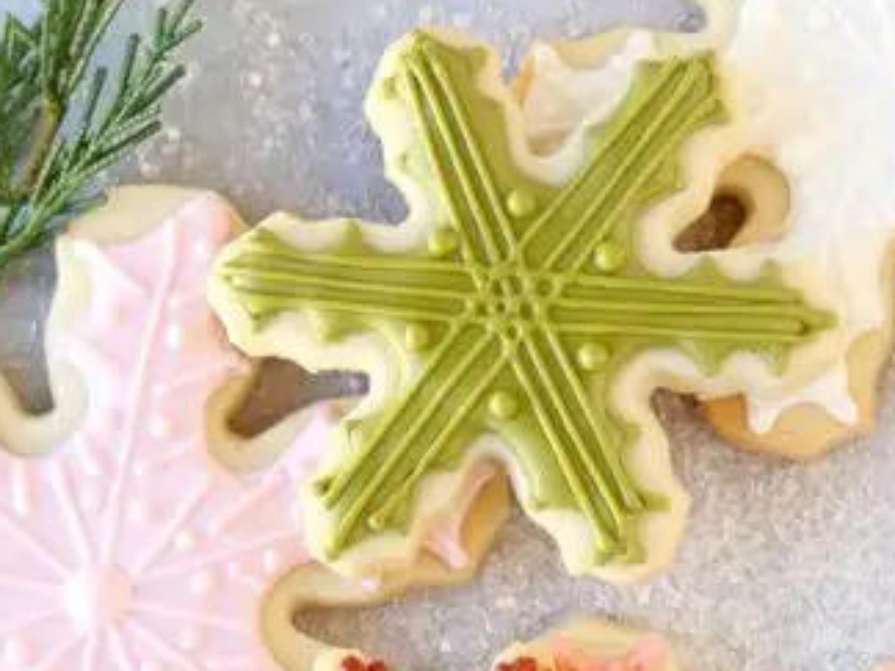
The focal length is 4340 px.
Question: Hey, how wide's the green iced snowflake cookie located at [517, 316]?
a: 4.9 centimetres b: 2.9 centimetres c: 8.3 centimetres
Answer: c

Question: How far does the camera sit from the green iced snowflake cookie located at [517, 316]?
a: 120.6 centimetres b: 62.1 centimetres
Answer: b

